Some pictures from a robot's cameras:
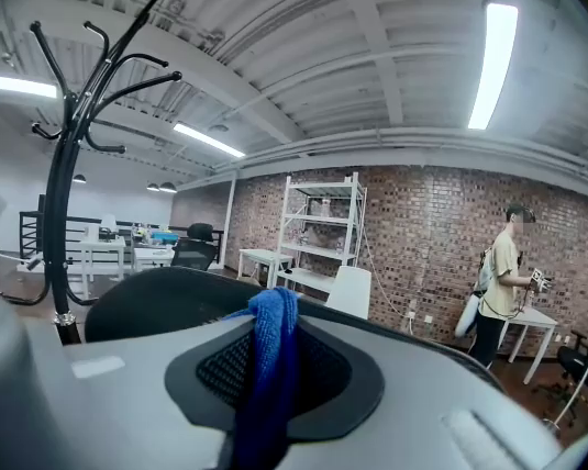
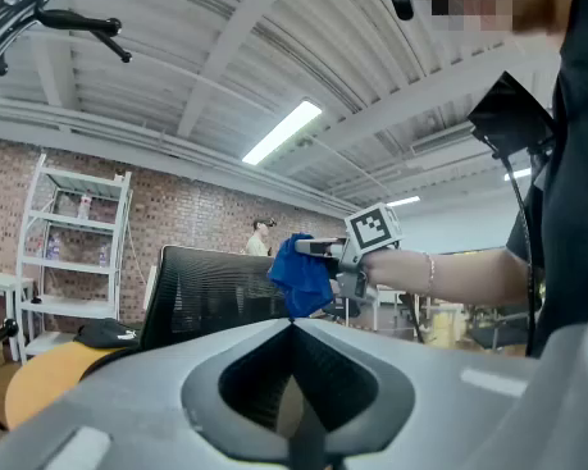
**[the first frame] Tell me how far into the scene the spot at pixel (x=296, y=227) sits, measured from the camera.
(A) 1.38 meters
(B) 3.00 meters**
B

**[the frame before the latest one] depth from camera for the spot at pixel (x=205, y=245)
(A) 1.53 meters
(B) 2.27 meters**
A

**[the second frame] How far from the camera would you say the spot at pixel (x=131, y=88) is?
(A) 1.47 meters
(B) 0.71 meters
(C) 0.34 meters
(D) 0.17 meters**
A

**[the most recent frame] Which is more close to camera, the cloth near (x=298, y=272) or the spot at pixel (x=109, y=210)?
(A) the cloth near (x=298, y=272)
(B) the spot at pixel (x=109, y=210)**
A

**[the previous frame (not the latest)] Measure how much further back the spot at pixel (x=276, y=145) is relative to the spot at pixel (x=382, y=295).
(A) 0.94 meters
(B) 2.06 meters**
A

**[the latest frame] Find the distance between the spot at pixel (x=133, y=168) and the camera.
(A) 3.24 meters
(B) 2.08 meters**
B

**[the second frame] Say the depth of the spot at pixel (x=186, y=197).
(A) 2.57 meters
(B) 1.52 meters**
A

